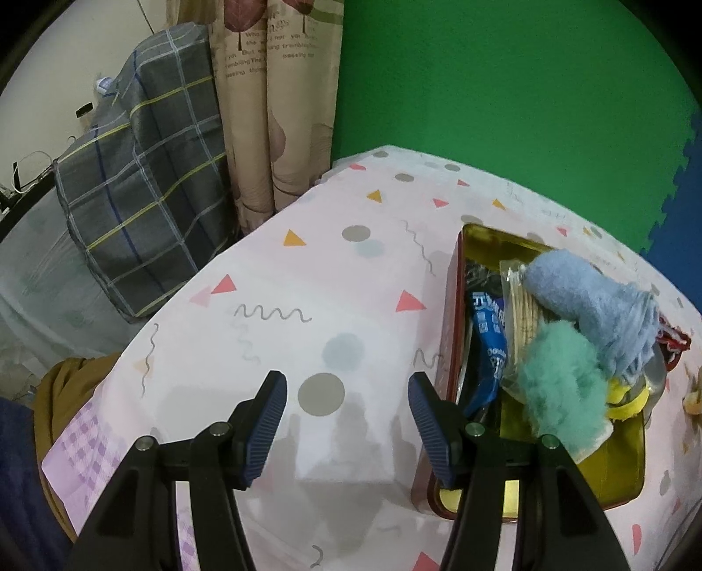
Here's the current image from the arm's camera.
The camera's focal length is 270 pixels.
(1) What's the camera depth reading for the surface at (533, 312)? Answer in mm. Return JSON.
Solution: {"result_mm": 158}
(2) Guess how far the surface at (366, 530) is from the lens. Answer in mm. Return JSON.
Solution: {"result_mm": 115}
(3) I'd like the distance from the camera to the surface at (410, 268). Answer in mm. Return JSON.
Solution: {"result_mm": 251}
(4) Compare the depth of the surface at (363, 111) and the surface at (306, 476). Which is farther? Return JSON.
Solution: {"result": "surface at (363, 111)"}
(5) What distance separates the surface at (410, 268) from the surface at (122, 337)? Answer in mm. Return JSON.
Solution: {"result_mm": 684}
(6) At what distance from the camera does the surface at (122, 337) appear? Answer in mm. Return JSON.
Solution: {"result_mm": 502}
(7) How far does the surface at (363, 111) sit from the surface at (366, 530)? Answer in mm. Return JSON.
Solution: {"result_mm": 676}
